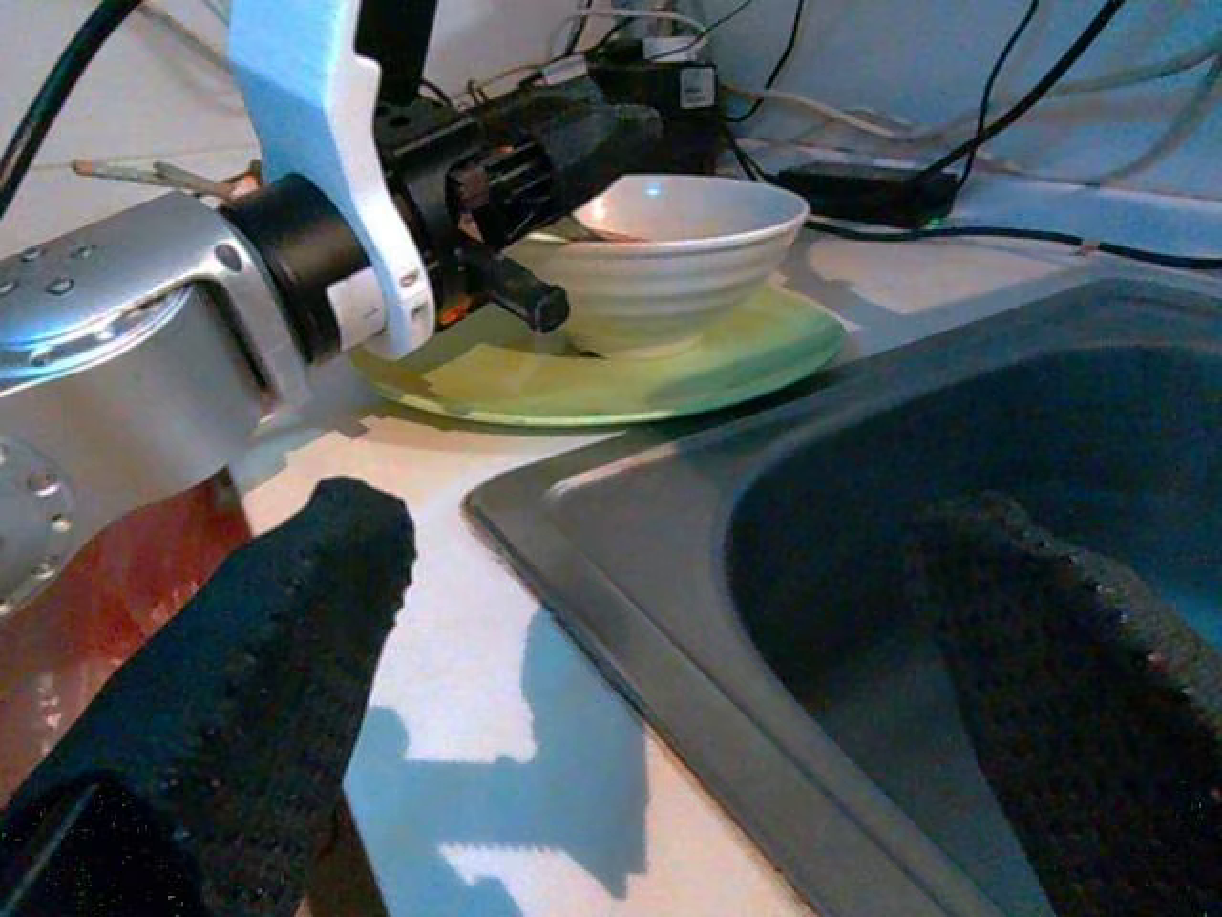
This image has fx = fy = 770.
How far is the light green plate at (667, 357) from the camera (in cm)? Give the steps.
Actual size ≈ 20.5 cm
Edge pixels: (366, 377), (839, 347)
Size in pixels = √((839 - 366)² + (377 - 347)²) = 474 px
Depth = focal length × actual size / size in pixels = 770 × 20.5 / 474 = 33.3 cm
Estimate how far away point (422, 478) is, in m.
0.280
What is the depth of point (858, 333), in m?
0.389
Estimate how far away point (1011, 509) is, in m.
0.087
